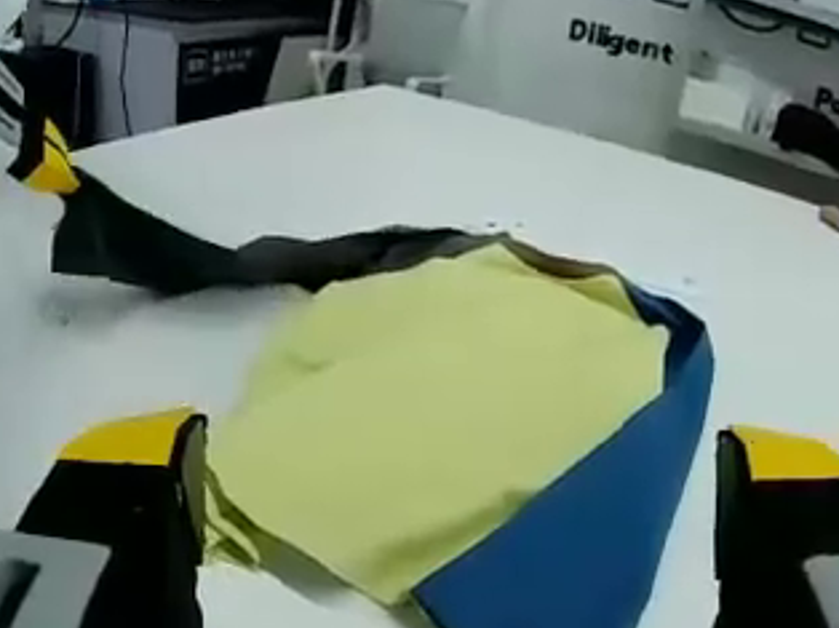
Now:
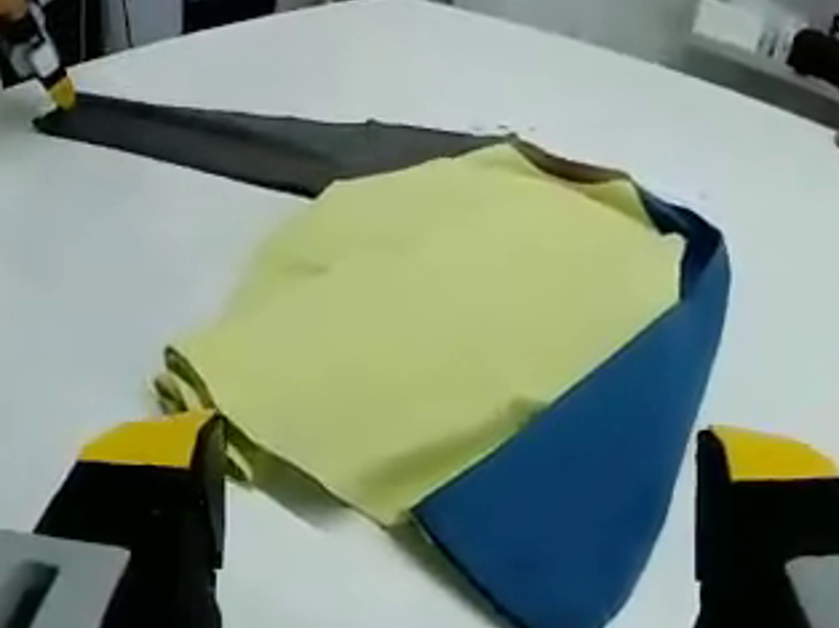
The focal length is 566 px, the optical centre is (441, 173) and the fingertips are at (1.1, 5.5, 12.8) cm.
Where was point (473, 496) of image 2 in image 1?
[470, 577]
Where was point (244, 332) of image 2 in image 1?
[249, 425]
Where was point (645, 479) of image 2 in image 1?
[630, 560]
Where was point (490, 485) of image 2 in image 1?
[486, 566]
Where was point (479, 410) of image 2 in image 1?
[474, 499]
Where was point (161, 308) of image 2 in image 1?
[168, 392]
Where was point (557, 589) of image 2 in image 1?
out of view
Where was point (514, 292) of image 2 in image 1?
[506, 387]
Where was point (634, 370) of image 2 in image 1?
[621, 456]
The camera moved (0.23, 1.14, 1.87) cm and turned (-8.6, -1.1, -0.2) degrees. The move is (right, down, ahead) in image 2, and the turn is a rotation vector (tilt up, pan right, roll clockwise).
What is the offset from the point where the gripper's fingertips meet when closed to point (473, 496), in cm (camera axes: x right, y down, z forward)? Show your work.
Match in image 1: (470, 577)
Lens distortion: too large to triangulate
Estimated depth ≈ 19.5 cm
Right of the camera ≈ 1.2 cm
Down from the camera ≈ 12.6 cm
Offset = (right, down, depth) - fingertips = (1.2, 12.6, 19.5) - (1.1, 5.5, 12.8) = (0.1, 7.1, 6.7) cm
Is that point where the fingertips would close? no
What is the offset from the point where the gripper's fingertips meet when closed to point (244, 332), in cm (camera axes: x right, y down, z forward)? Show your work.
Match in image 1: (249, 425)
Lens distortion: too large to triangulate
Estimated depth ≈ 24.4 cm
Right of the camera ≈ -9.2 cm
Down from the camera ≈ 7.4 cm
Offset = (right, down, depth) - fingertips = (-9.2, 7.4, 24.4) - (1.1, 5.5, 12.8) = (-10.3, 1.9, 11.6) cm
Is that point where the fingertips would close? no
